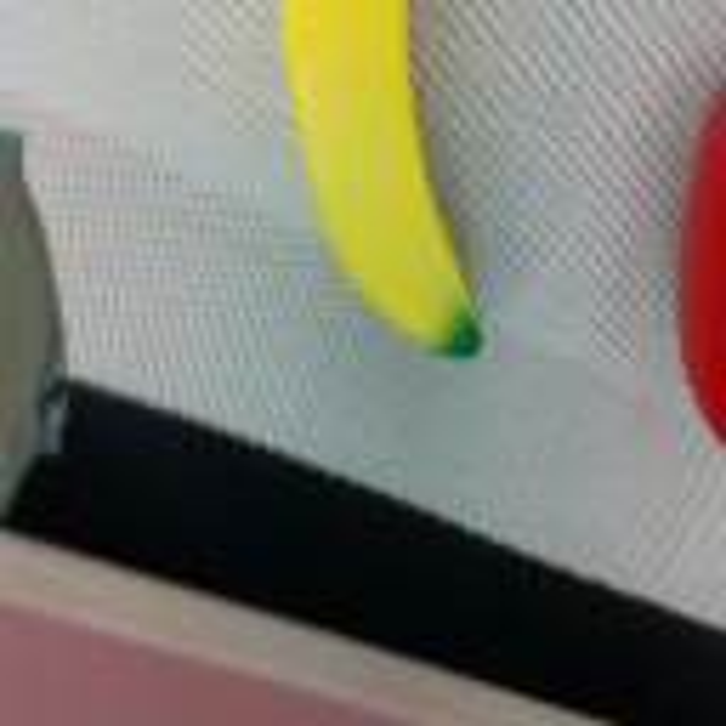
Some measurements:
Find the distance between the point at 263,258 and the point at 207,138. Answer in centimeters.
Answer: 2cm
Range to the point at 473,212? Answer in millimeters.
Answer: 140mm
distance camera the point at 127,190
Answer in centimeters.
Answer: 14cm
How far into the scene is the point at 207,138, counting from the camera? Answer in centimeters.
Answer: 13cm
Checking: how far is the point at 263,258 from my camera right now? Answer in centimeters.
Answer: 14cm
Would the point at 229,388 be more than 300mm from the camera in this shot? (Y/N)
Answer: N
